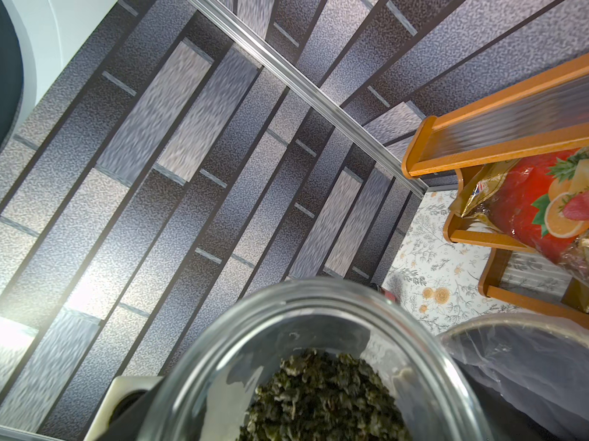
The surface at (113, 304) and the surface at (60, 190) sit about 25.9 centimeters from each other.
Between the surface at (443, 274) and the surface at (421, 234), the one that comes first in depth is the surface at (443, 274).
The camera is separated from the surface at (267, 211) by 69.5 centimeters.
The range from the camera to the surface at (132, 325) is 62.3 centimeters.
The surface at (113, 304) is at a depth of 61.0 centimeters.
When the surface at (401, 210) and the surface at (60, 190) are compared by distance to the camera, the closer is the surface at (60, 190).
